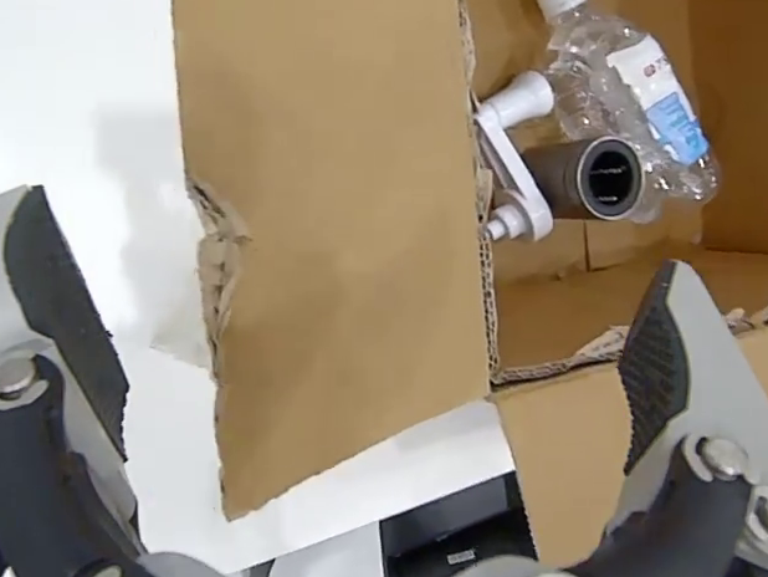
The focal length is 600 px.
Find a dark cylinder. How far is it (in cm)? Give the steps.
Pixel: (588, 179)
Edge pixels: (540, 189), (643, 173)
Apparent span = √((643 − 540)² + (189 − 173)²) = 104 px
Actual span ≈ 6.2 cm
Depth = focal length × actual span / apparent span = 600 × 6.2 / 104 = 35.8 cm
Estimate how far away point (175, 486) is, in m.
0.35
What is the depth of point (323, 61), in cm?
18.0
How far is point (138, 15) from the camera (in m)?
0.34
